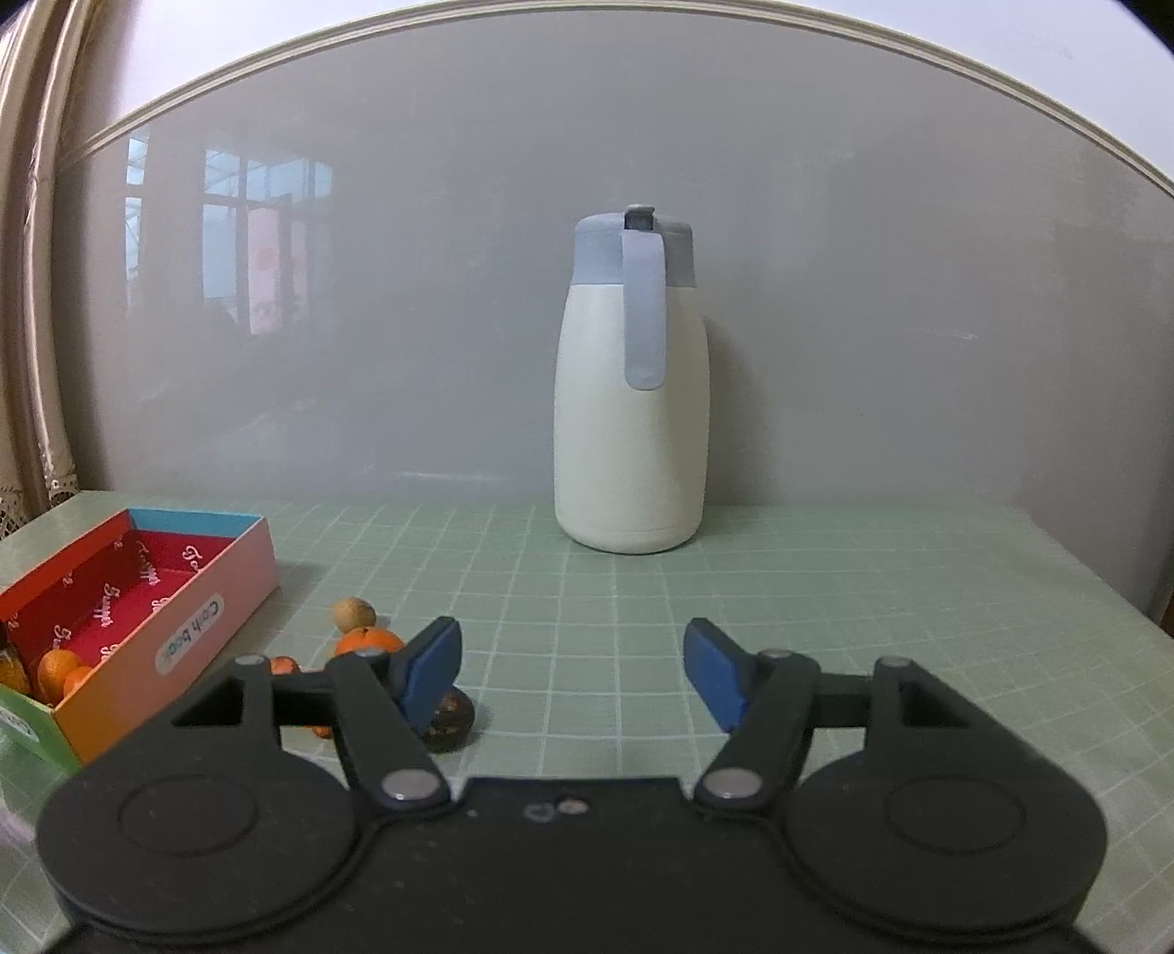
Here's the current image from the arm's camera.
To reach the white jug, the box located at (183, 630) would have to move horizontally in the image, toward the right.
the depth move for the box located at (183, 630) to reach the white jug, relative to the camera, is farther
The white jug is the target; the vertical direction the box located at (183, 630) needs to travel in the image is up.
